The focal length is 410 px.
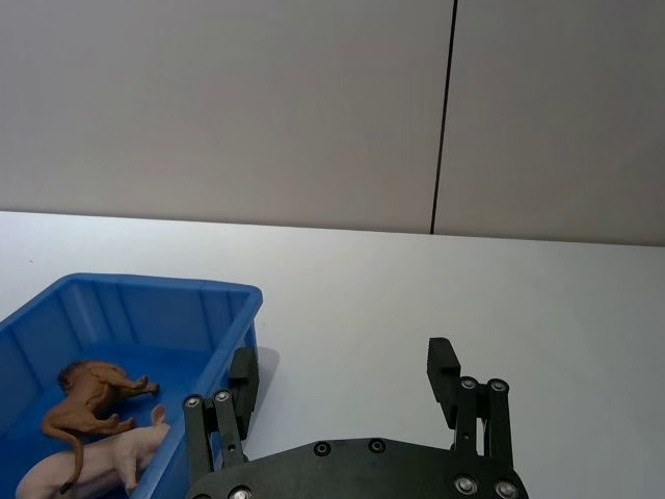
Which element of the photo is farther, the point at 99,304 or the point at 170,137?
the point at 170,137

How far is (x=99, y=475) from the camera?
23.1 centimetres

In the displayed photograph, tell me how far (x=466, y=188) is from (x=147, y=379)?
424 mm

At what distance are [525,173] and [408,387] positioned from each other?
1.069 feet

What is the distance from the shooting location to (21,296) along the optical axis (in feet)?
1.470

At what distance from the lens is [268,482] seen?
0.108m

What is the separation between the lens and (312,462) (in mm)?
112

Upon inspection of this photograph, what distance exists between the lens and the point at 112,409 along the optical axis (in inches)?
12.05

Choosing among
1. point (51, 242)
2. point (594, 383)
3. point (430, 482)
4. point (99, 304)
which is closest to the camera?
point (430, 482)

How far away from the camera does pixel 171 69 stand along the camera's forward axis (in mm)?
514

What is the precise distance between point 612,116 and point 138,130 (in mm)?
592

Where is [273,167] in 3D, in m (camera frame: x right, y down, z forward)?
(-0.078, -0.112, 0.559)

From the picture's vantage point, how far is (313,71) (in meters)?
0.491

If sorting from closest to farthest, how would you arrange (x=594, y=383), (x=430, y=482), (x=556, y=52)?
1. (x=430, y=482)
2. (x=594, y=383)
3. (x=556, y=52)

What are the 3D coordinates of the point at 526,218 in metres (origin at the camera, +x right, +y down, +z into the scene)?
(0.257, -0.041, 0.537)

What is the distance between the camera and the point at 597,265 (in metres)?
0.484

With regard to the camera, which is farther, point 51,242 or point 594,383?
point 51,242

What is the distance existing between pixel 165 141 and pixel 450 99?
379 mm

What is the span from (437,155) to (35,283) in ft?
1.658

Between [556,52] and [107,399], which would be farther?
[556,52]

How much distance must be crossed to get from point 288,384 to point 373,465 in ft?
0.770

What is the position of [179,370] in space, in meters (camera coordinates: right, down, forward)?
(-0.127, 0.101, 0.342)

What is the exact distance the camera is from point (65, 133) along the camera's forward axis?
576 mm
